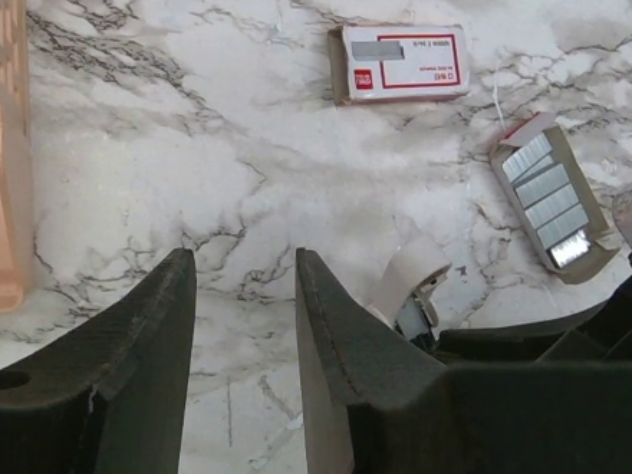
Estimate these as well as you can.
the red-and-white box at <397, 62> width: 3.7 cm
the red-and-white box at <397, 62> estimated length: 7.0 cm
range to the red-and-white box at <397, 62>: 31.1 cm
